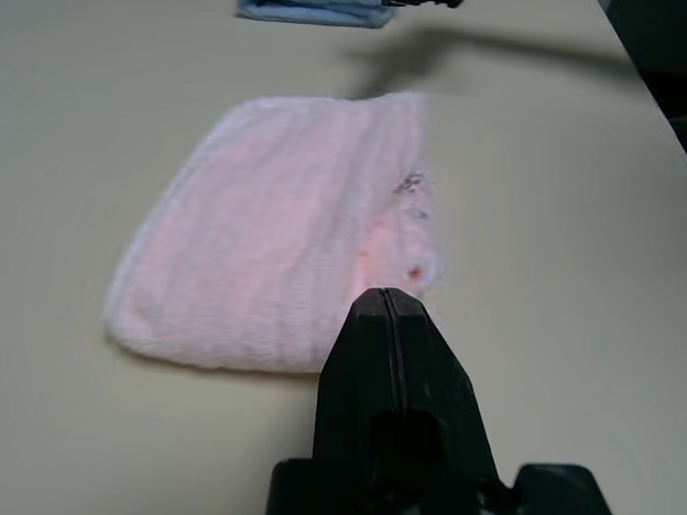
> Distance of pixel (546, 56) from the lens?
Approximately 413 millimeters.
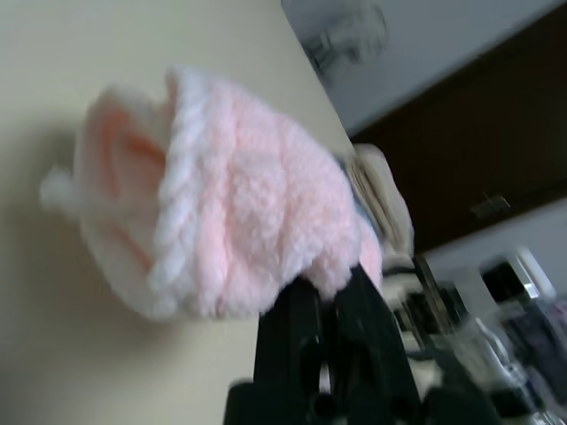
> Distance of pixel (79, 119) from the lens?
Approximately 227 millimeters.
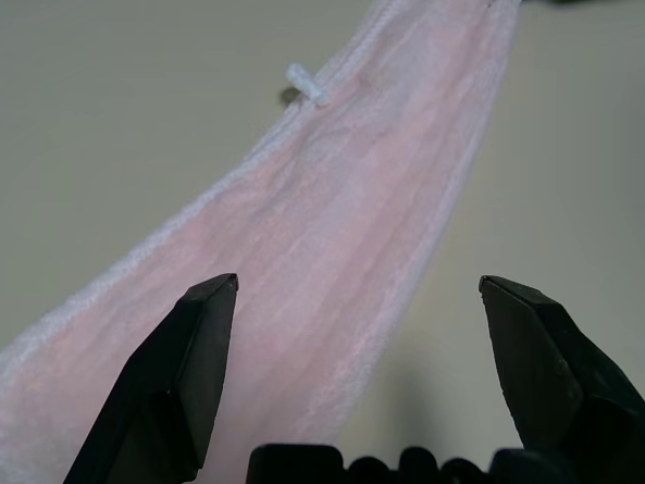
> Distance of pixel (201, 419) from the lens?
Approximately 89 millimeters.
